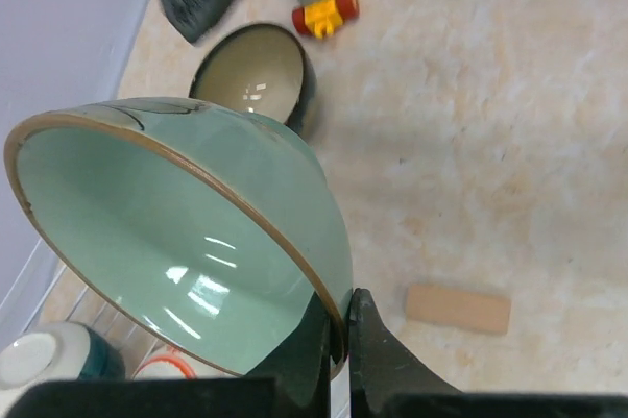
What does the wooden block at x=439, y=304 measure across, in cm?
2.6 cm.

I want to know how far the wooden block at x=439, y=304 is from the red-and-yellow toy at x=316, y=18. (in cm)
28.7 cm.

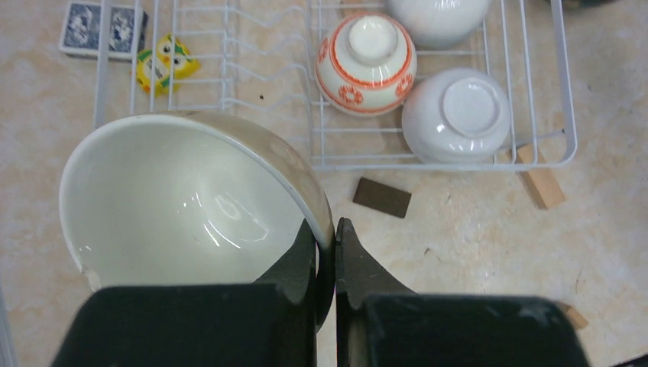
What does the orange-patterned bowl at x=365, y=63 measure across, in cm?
10.1 cm.

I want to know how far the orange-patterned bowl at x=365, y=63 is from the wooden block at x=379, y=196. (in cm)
14.2 cm.

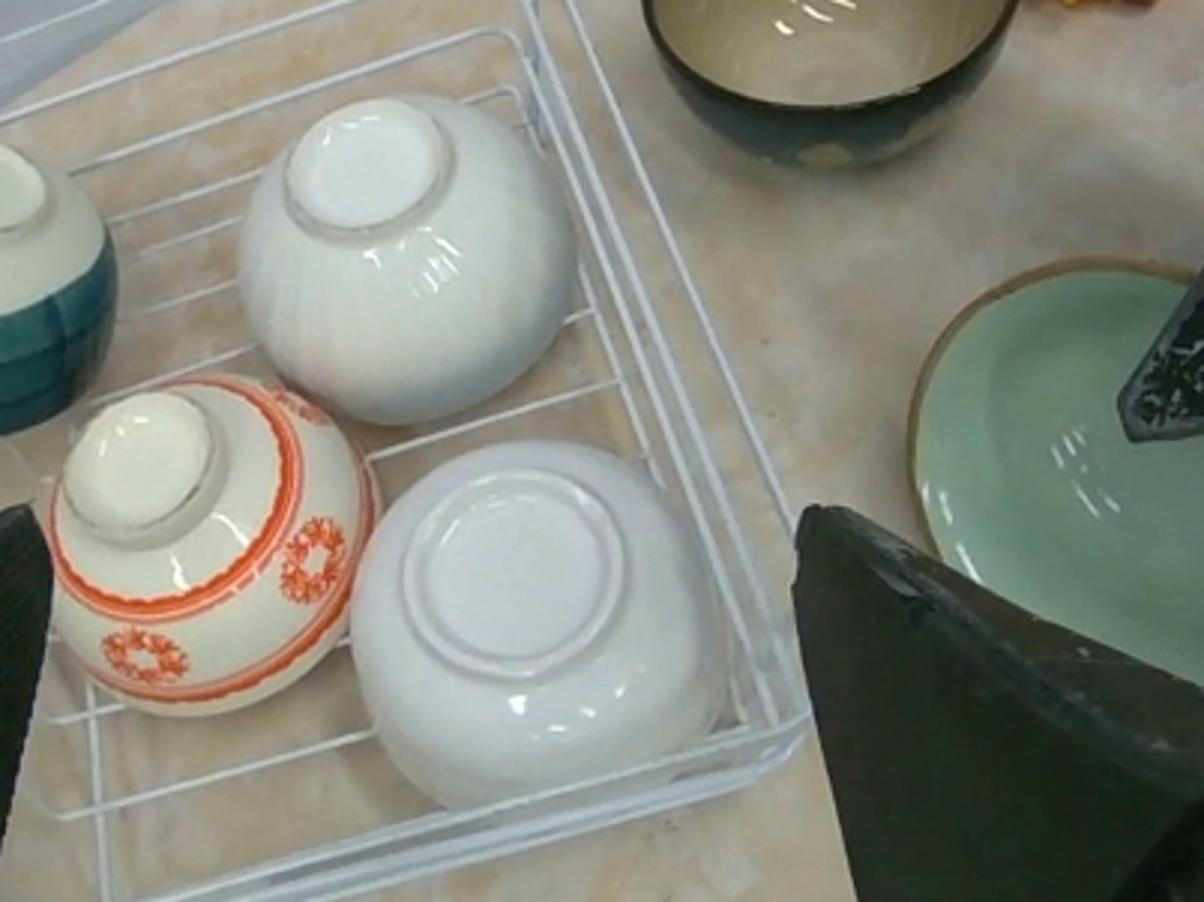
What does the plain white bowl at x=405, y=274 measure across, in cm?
10.9 cm.

